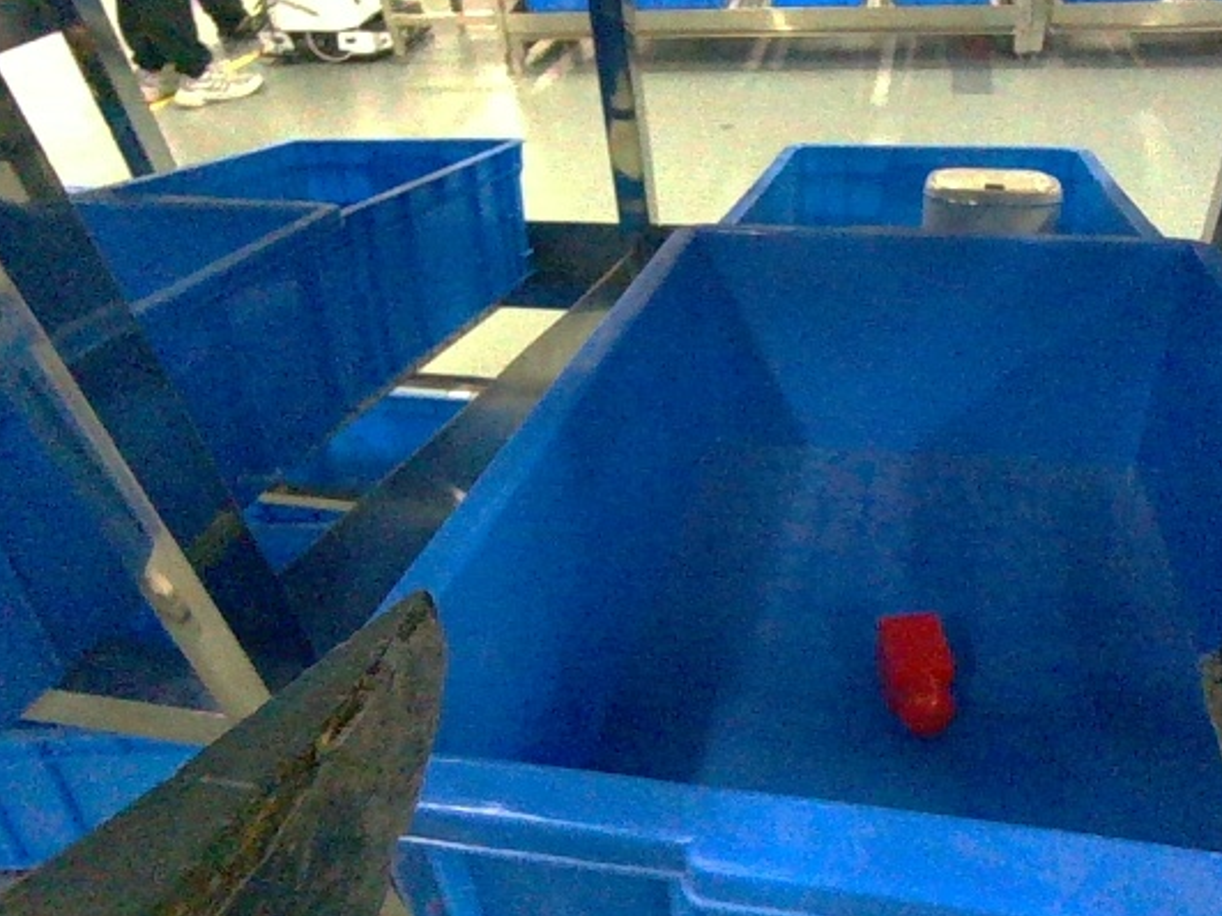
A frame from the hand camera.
- Estimate the camera's range to the red block. Give it in mm.
= 452
- The red block — how wide is it in reality, in mm?
= 37
- how big is the red block lengthwise
Give it in mm.
= 61
